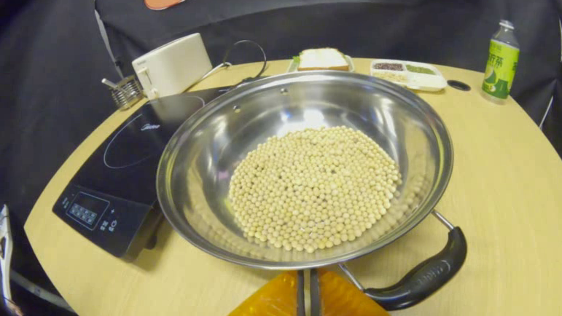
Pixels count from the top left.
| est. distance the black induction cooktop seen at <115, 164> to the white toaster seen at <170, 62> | 0.358 m |
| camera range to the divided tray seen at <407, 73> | 0.423 m |
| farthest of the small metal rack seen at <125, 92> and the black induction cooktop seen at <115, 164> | the small metal rack |
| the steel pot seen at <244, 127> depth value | 0.278 m |
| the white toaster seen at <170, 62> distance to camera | 0.509 m |
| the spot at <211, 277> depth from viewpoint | 0.190 m |
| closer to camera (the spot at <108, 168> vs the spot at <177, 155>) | the spot at <177, 155> |
